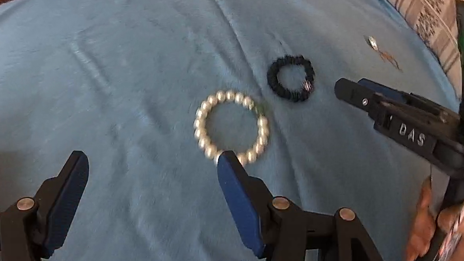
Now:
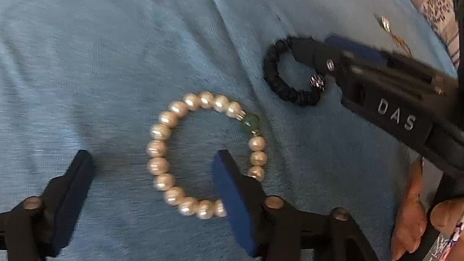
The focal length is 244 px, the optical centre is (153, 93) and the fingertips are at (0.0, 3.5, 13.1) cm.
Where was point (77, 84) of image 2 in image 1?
[146, 84]
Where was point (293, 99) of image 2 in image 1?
[288, 97]
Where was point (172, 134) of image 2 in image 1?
[208, 115]
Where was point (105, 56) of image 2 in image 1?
[163, 66]
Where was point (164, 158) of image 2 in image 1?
[204, 129]
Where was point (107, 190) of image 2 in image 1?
[168, 149]
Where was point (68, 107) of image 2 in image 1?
[140, 98]
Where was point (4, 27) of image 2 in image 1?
[84, 44]
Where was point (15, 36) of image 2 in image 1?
[95, 51]
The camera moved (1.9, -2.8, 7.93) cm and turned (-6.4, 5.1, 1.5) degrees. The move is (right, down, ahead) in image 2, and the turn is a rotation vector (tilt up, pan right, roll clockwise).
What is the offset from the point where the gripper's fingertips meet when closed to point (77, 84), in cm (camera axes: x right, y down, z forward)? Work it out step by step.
In image 1: (146, 84)
Lens distortion: small
Without the rotation = (146, 84) rotated by (6.4, -5.1, -1.5) degrees = (123, 57)
Disparity in x = 123 - 77 = 46 px
Pixels from centre = 123 - 153 = -30 px
Depth = (focal length * move right - pixels from centre * move ahead) / disparity = (244 * 1.9 - (-30) * 7.93) / 46 = (463.6 - (-237.9)) / 46 = 701.5 / 46 = 15.2 cm
Right of the camera = (x - centre x) * depth / focal length = (77 - 153) * 15.2 / 244 = -4.7 cm
Down from the camera = (y - centre y) * depth / focal length = (84 - 93) * 15.2 / 244 = -0.6 cm
Offset = (right, down, depth) - fingertips = (-4.7, -0.6, 15.2) - (0.0, 3.5, 13.1) = (-4.7, -4.1, 2.1) cm
Would the fingertips close on that exact spot? no
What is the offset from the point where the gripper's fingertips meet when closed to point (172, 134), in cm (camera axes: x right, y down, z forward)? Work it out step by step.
In image 1: (208, 115)
Lens distortion: small
Without the rotation = (208, 115) rotated by (6.4, -5.1, -1.5) degrees = (186, 86)
Disparity in y = 86 - 134 = -48 px
Pixels from centre = 86 - 93 = -7 px
Depth = (focal length * move down - pixels from centre * move ahead) / disparity = (244 * (-2.8) - (-7) * 7.93) / (-48) = (-683.2 - (-55.51)) / (-48) = -627.69 / (-48) = 13.1 cm
Right of the camera = (x - centre x) * depth / focal length = (172 - 153) * 13.1 / 244 = 1.0 cm
Down from the camera = (y - centre y) * depth / focal length = (134 - 93) * 13.1 / 244 = 2.2 cm
Offset = (right, down, depth) - fingertips = (1.0, 2.2, 13.1) - (0.0, 3.5, 13.1) = (1.0, -1.3, 0.0) cm
Would the fingertips close on that exact spot? maybe
